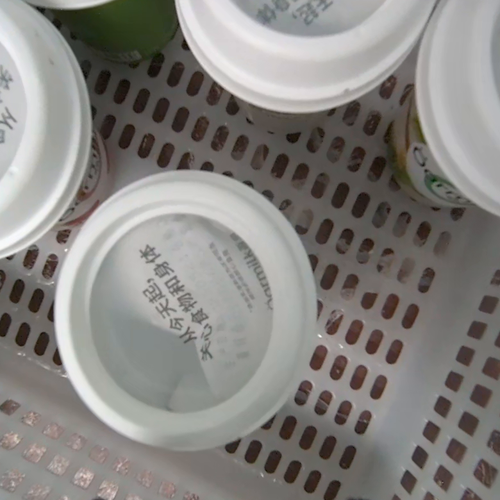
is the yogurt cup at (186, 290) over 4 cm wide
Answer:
yep
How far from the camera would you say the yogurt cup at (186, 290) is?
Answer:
0.118 m
